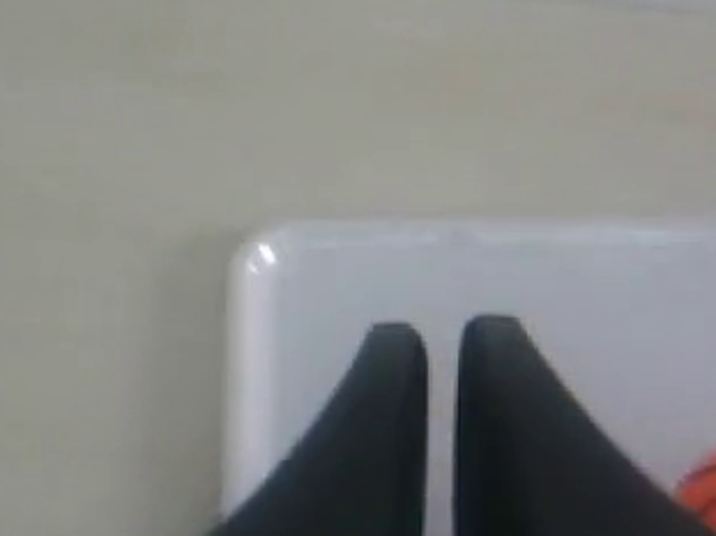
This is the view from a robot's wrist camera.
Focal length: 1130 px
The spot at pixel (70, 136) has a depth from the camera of 21 inches.
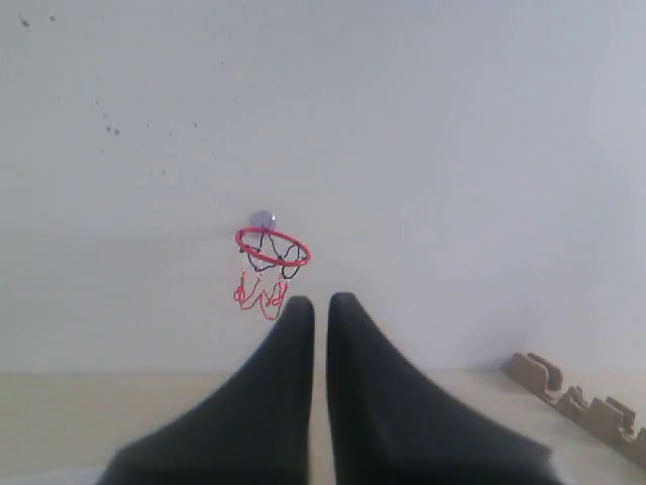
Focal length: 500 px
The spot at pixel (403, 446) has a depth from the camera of 2 inches.
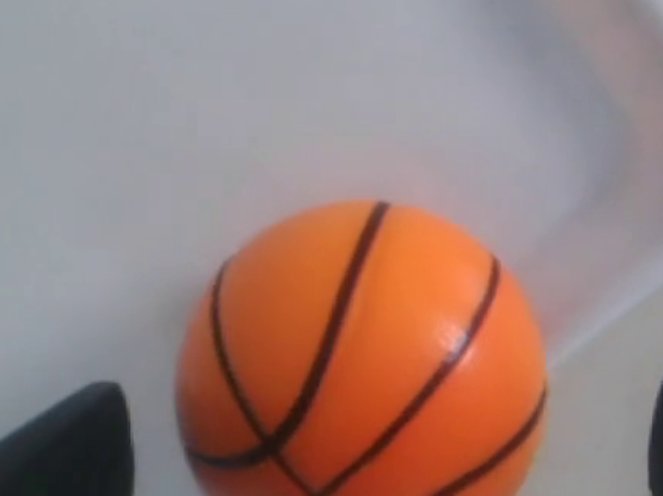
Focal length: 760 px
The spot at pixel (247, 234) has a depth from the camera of 6 inches.
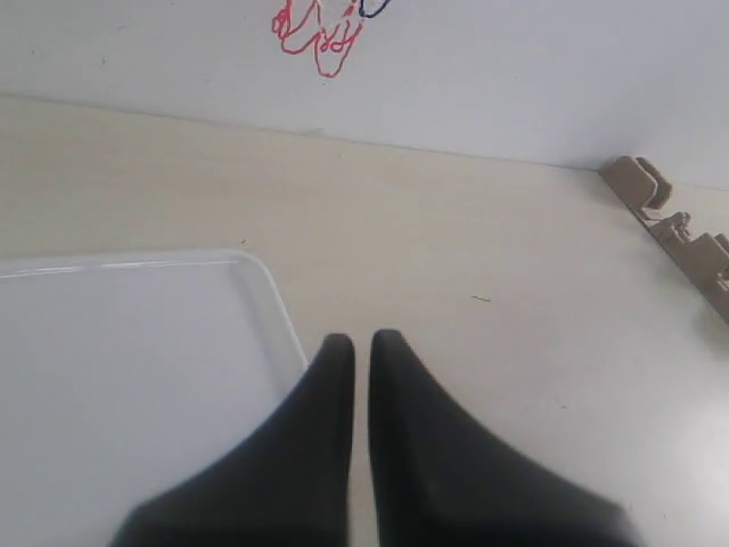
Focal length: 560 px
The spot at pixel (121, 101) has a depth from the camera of 21 inches.
